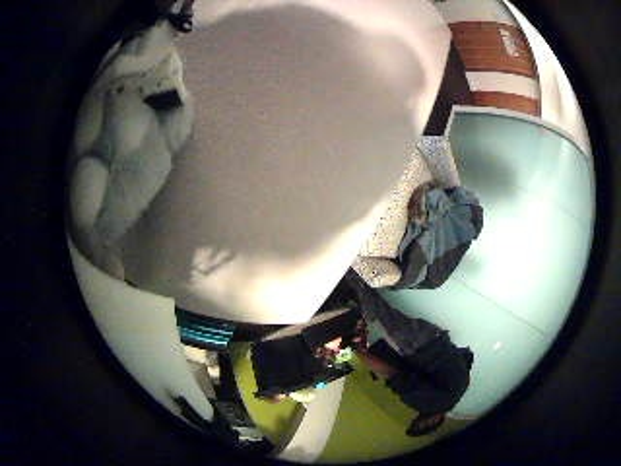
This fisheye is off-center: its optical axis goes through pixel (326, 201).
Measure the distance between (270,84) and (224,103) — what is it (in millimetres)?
33

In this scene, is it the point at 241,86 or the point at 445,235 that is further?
the point at 445,235

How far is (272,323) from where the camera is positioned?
139 mm

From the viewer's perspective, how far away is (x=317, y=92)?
0.304ft

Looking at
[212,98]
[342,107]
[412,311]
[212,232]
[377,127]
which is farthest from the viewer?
[412,311]

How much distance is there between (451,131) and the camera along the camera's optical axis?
1.619 m

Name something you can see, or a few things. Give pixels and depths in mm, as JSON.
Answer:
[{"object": "white table", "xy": [292, 144], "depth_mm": 97}]

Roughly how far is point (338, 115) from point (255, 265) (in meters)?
0.142

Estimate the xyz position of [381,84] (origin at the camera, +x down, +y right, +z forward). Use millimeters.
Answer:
(-114, 52, 115)

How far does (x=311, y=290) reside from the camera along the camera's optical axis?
0.492ft

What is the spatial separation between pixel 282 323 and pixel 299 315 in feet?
0.086

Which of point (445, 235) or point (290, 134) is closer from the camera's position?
point (290, 134)

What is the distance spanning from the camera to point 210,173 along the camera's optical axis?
0.076 meters

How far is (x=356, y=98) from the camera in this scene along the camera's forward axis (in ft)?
0.355

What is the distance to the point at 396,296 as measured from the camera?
1392 millimetres

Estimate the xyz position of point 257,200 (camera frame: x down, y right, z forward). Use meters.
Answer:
(0.002, -0.051, 0.096)

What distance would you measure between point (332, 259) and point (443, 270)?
3.488ft

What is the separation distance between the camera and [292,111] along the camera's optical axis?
3.52 inches
